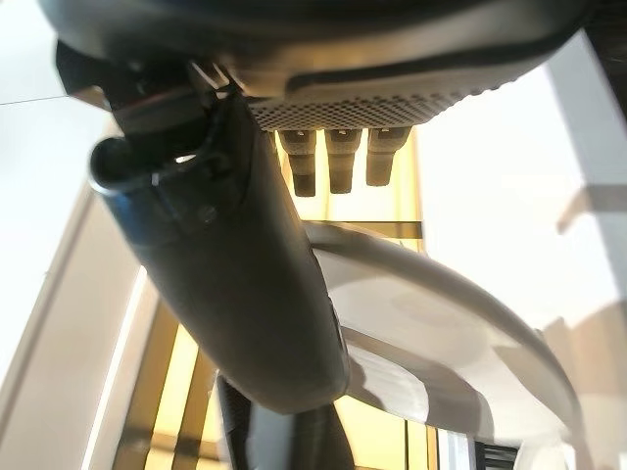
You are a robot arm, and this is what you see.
How much distance separates the camera from the spot at pixel (133, 43)? (Unit: millimetres)
44
How much distance separates the camera from the spot at pixel (347, 451)? (Unit: millimetres)
124
How much distance separates the camera from the spot at pixel (317, 363)? (Unit: millimetres)
84
How much distance separates the camera from the spot at pixel (358, 115)? (Unit: millimetres)
77
How much distance separates the camera from the spot at pixel (232, 349)? (Unit: millimetres)
73
How much distance separates the camera from the spot at pixel (300, 104)? (Unit: millimetres)
68
